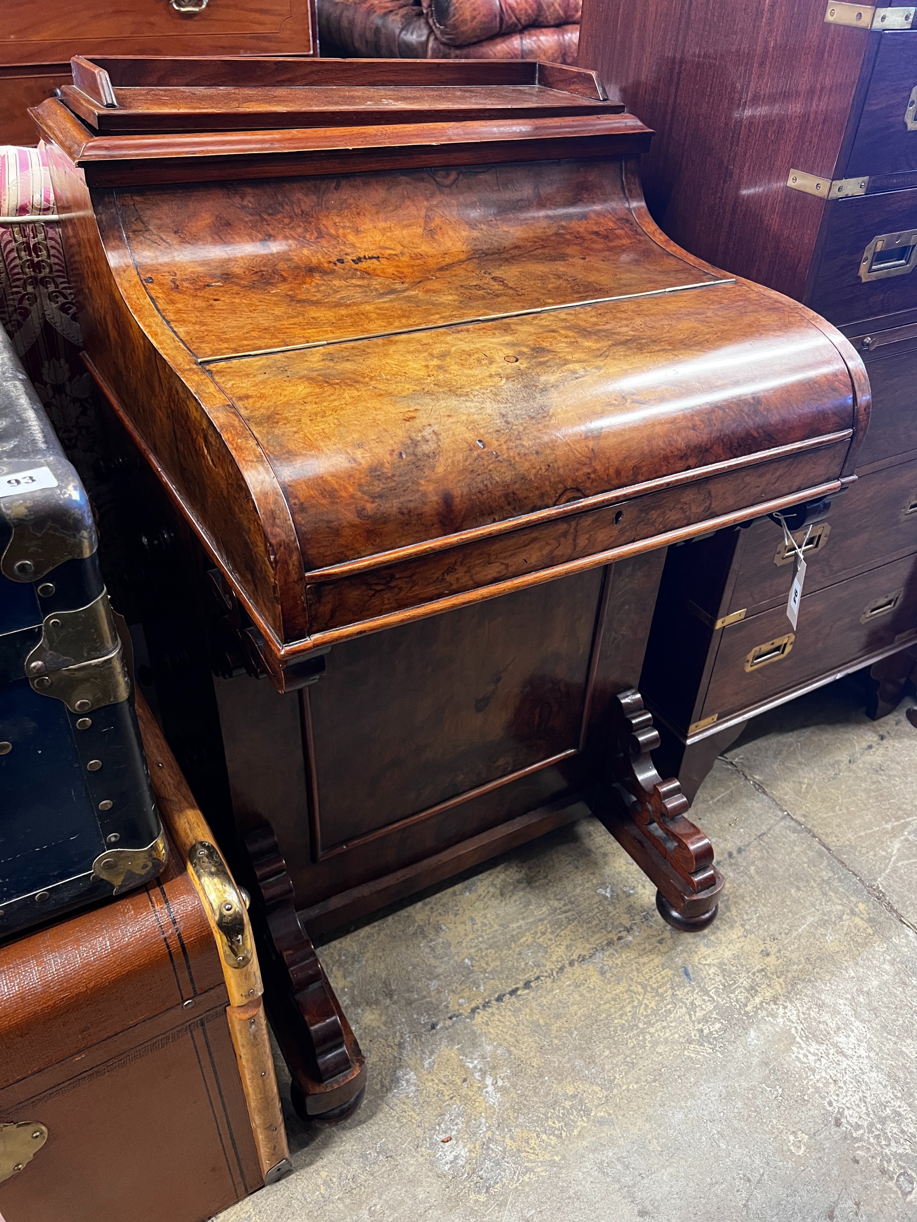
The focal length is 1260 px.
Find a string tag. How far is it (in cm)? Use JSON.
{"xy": [797, 571], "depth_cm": 128.5}
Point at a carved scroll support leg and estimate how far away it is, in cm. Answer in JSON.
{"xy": [301, 995], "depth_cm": 128.5}
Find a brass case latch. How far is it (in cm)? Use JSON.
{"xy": [223, 903], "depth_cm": 104.5}
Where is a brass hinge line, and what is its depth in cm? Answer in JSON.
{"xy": [464, 320], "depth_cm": 109.8}
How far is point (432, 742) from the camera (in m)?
1.380
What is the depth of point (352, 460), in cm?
93.6
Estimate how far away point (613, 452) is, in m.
1.028
